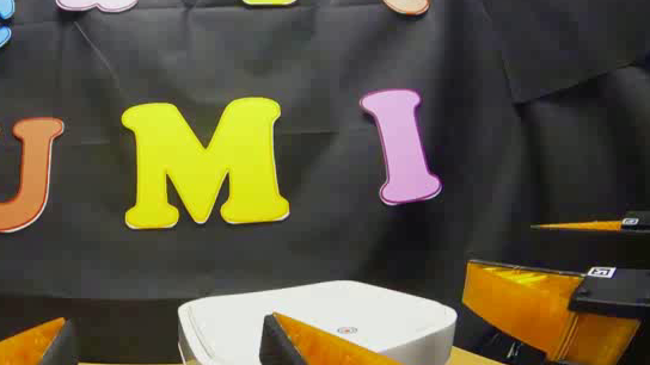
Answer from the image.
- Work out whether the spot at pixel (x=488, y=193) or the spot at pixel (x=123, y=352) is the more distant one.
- the spot at pixel (x=488, y=193)
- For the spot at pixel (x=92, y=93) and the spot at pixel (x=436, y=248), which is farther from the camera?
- the spot at pixel (x=436, y=248)
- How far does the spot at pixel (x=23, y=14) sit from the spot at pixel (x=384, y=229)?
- ~102.2cm
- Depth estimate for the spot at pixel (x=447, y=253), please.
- ~89.3cm
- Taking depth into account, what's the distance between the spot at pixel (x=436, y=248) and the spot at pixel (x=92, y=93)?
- ~87.5cm
